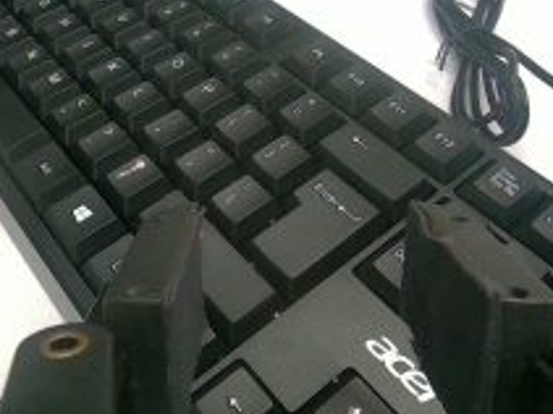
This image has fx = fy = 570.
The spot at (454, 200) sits 16 cm from the camera.
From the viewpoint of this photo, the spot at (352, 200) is 16 cm away.
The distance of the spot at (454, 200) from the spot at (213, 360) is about 8 cm.
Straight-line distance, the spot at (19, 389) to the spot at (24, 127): 15 cm.
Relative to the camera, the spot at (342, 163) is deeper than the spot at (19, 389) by 11 cm.
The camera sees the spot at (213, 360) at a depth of 14 cm.
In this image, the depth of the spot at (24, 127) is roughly 19 cm.
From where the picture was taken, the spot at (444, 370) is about 9 cm away.
